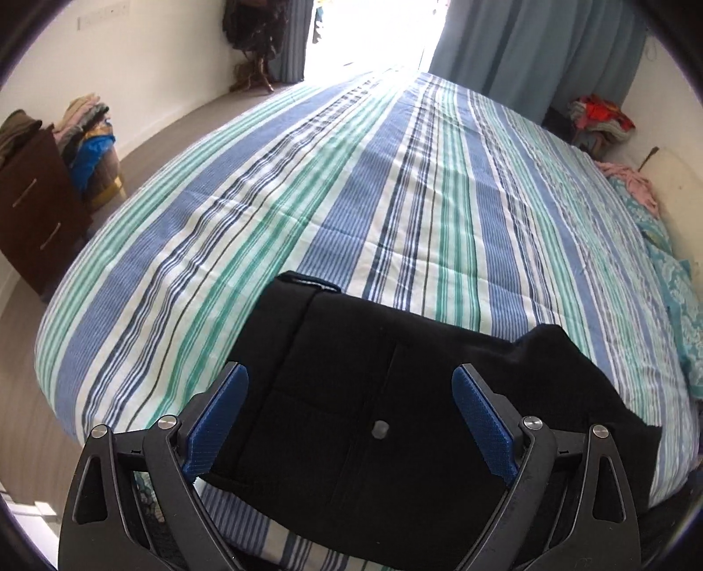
- What's the camera's distance to the surface at column 553, row 376 in m?
- About 0.203 metres
- Which is at less depth: the surface at column 559, row 387 or the surface at column 325, row 395?
- The surface at column 325, row 395
- How far from the camera would you say the surface at column 224, row 251 is in m?
- About 0.253 metres
- From the camera, how far is the surface at column 294, row 177 in m?
- About 0.341 metres
- Depth estimate for the surface at column 307, row 257, please. Give it in m.
- About 0.269 metres
